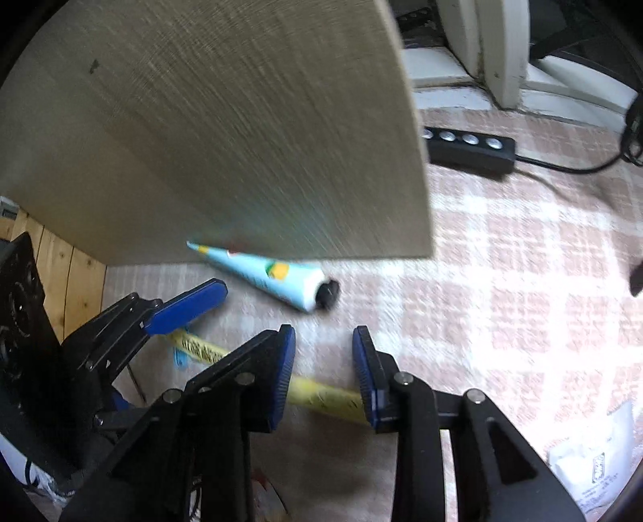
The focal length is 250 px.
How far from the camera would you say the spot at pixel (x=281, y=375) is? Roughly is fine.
8 cm
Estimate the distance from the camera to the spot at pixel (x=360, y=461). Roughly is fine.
11 cm
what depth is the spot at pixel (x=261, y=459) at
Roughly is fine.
14 cm
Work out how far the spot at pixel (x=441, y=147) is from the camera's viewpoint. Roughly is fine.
12 cm
